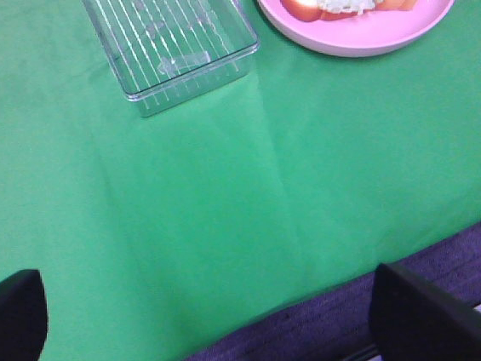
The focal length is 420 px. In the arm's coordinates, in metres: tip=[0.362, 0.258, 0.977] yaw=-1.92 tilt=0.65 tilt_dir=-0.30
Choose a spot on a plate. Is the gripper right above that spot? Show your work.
Plate: pixel (374, 33)
Where the gripper would land: (209, 306)
Offset right in the image ≈ 0.166 m
Offset up in the image ≈ 0.271 m
Image right, in the arm's axes = (cos(yaw), sin(yaw)) = (cos(-1.92), sin(-1.92)) = (-0.342, -0.940)
Image up, in the arm's axes = (-sin(yaw), cos(yaw)) = (0.940, -0.342)
Move = offset right × image right + offset up × image up = 0.166 × (-0.342, -0.940) + 0.271 × (0.940, -0.342) = (0.198, -0.249) m
Goal = tip + move = (0.362, 0.258) + (0.198, -0.249) = (0.560, 0.009) m
Distance to move = √(0.198² + (-0.249)²) = 0.318 m
Lined up (within 0.02 m)? 0.318 ≥ 0.02, so no
